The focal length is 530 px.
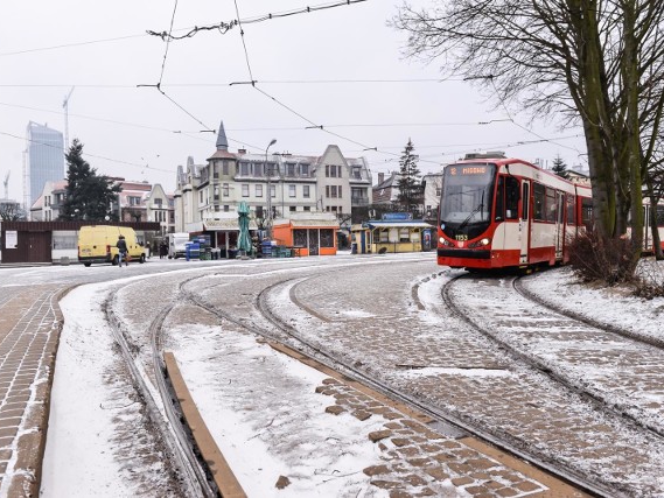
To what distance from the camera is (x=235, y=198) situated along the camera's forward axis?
2608 inches

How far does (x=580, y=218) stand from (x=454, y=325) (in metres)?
15.0

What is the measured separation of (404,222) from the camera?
159ft

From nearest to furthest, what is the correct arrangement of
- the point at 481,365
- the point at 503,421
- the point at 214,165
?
1. the point at 503,421
2. the point at 481,365
3. the point at 214,165

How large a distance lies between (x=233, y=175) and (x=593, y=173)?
5666cm

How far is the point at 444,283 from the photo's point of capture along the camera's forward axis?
1367 centimetres

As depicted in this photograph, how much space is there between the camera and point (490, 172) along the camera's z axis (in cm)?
1406

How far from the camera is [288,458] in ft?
10.8

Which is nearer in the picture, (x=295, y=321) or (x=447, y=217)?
(x=295, y=321)

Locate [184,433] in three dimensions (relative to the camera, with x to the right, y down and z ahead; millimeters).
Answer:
(-1047, 1313, 3757)

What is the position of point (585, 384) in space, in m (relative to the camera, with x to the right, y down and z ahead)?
(2.29, 1.22, 4.73)

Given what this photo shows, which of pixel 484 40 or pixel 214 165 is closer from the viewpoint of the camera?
pixel 484 40

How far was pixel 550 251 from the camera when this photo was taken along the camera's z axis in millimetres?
17272

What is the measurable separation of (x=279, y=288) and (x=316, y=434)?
9.77m

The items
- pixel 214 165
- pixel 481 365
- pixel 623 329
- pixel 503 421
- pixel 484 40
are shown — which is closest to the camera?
pixel 503 421

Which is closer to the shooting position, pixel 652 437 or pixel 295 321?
pixel 652 437

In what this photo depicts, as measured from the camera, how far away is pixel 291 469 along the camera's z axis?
10.4 ft

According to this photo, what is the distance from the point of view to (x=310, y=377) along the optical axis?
16.6 ft

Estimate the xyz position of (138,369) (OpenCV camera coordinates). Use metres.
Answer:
(-2.02, 1.25, 5.50)

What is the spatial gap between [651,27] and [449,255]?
713cm

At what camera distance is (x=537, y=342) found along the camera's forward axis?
6510 millimetres

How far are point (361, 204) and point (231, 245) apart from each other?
3127 cm

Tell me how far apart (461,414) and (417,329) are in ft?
11.0
